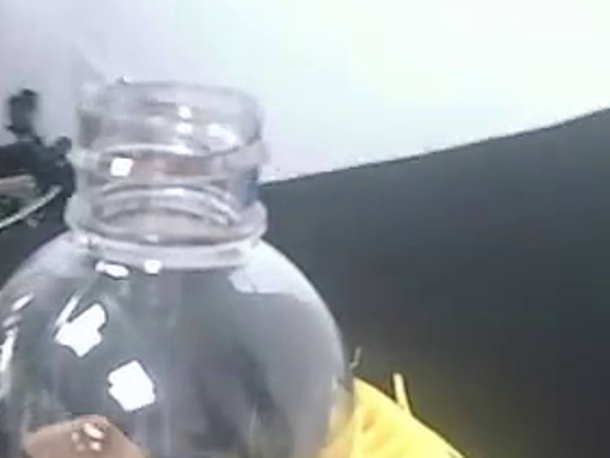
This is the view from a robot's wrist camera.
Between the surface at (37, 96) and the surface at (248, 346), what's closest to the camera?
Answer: surface at (248, 346)
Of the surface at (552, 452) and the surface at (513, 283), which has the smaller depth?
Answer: surface at (552, 452)
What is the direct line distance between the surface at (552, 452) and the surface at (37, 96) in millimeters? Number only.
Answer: 1576
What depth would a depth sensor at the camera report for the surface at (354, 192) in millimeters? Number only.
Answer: 660
